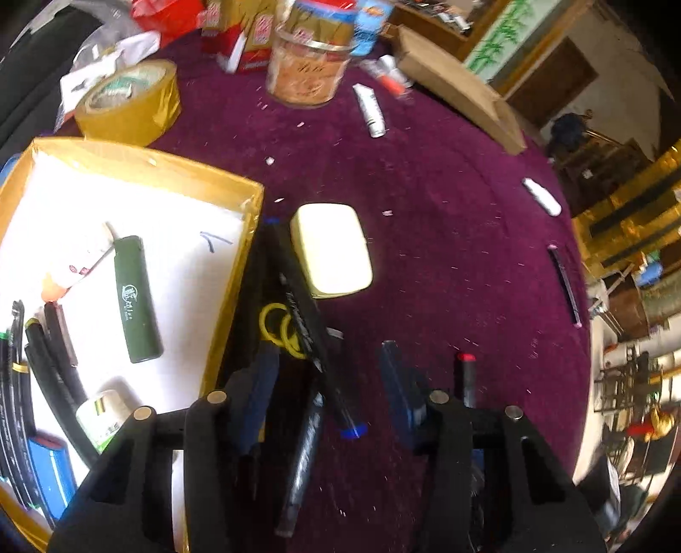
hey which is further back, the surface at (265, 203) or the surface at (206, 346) I'd go with the surface at (265, 203).
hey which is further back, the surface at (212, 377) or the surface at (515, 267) I'd go with the surface at (515, 267).
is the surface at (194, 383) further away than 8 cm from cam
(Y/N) Y.
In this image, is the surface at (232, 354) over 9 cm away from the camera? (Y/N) Y.
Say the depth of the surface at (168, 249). Maybe 14.8 cm.
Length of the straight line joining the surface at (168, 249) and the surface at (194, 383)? About 8.7 cm.
